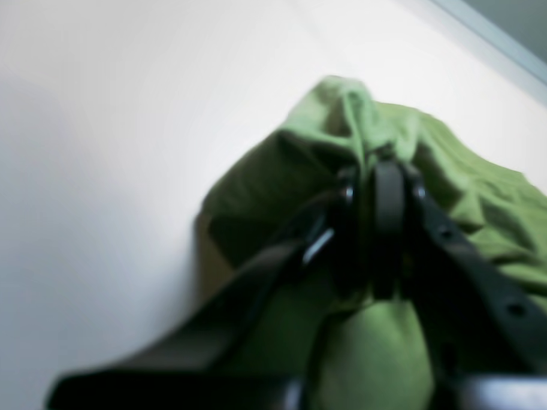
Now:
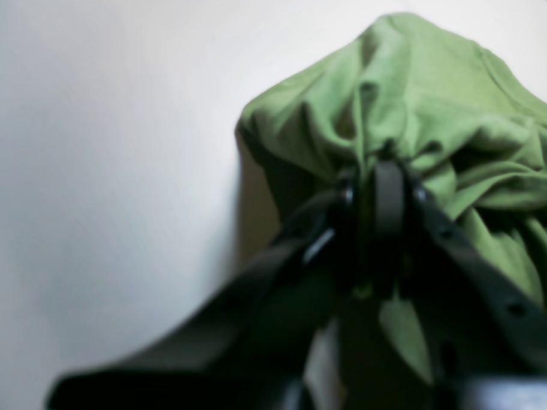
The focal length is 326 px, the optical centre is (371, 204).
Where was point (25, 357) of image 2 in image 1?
out of view
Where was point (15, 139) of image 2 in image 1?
out of view
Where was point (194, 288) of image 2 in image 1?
hidden
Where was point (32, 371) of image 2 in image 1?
out of view
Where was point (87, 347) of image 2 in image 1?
out of view
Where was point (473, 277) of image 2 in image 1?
on the gripper
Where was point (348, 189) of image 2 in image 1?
on the gripper
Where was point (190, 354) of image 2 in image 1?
on the gripper
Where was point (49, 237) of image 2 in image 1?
out of view
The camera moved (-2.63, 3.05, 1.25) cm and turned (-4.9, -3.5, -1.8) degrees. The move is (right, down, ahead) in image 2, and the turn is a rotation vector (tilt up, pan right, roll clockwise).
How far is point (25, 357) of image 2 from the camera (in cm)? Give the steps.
Match in image 1: out of view, so can't triangulate
Depth ≈ 13.0 cm
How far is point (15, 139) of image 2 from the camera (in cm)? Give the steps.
Match in image 1: out of view, so can't triangulate
Depth ≈ 15.2 cm
